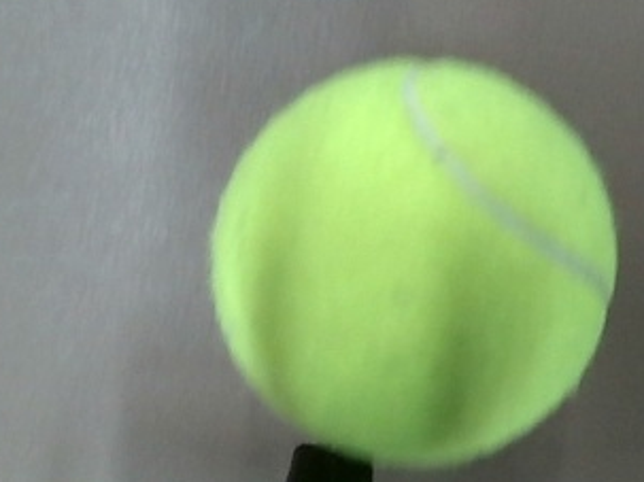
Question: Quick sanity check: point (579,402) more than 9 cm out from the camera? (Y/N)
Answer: Y

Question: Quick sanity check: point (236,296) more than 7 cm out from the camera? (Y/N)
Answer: Y

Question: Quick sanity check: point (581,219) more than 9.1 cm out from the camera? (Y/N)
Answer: Y

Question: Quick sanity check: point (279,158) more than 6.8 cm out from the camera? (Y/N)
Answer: Y

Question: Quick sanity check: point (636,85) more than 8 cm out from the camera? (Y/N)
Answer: Y

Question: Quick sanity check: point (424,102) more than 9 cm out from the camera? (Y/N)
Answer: Y

